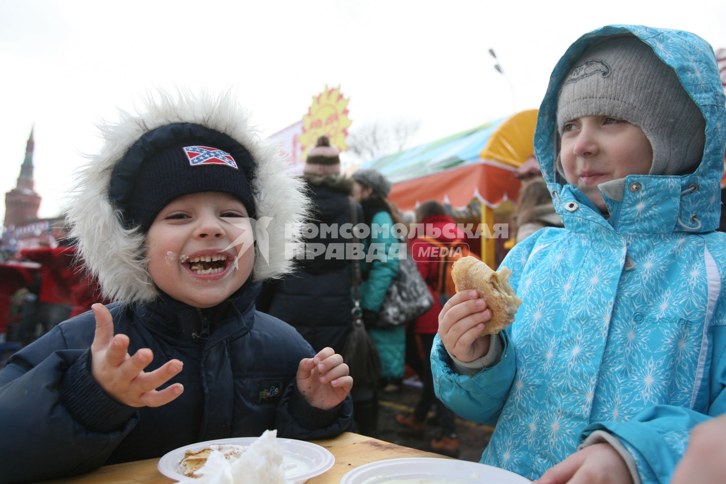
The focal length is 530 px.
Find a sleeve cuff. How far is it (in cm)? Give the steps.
Pixel: (91, 399)
Endpoints: (66, 370), (117, 429)
Size in the image = √((117 - 66)² + (429 - 370)²) = 78 px
Real size ≈ 7.9 cm
Distance = focal length × real size / size in the image = 530 × 7.9 / 78 = 53.7 cm
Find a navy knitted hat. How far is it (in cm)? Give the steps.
Pixel: (179, 170)
Endpoints: (111, 186), (249, 154)
Size in the image = √((249 - 111)² + (186 - 154)²) = 142 px
Real size ≈ 19.8 cm
Distance = focal length × real size / size in the image = 530 × 19.8 / 142 = 73.9 cm
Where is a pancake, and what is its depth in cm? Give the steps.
Pixel: (488, 290)
Endpoints: (462, 258), (512, 321)
Size in the image = √((512 - 462)² + (321 - 258)²) = 80 px
Real size ≈ 9.8 cm
Distance = focal length × real size / size in the image = 530 × 9.8 / 80 = 64.9 cm
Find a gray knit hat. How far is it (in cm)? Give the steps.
Pixel: (636, 101)
Endpoints: (579, 58), (703, 151)
Size in the image = √((703 - 579)² + (151 - 58)²) = 155 px
Real size ≈ 19.5 cm
Distance = focal length × real size / size in the image = 530 × 19.5 / 155 = 66.7 cm
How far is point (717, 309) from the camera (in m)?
0.565
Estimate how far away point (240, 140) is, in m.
0.815
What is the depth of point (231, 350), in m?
0.744
